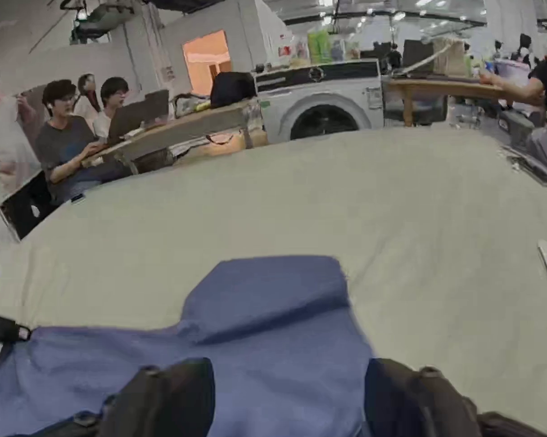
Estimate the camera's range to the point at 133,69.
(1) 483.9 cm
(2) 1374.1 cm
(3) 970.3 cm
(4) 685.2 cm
(1) 483.9 cm
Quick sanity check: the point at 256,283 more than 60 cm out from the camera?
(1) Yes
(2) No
(2) No
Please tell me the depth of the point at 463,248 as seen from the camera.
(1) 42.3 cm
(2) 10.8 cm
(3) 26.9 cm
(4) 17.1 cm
(3) 26.9 cm
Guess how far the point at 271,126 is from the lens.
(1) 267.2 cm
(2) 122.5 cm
(2) 122.5 cm
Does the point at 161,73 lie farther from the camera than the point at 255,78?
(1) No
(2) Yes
(2) Yes
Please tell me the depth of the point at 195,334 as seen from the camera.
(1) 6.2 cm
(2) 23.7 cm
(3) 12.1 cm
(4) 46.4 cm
(2) 23.7 cm
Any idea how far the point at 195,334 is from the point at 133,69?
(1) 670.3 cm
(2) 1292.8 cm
(1) 670.3 cm
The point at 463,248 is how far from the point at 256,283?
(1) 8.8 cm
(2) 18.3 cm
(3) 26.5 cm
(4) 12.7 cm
(3) 26.5 cm
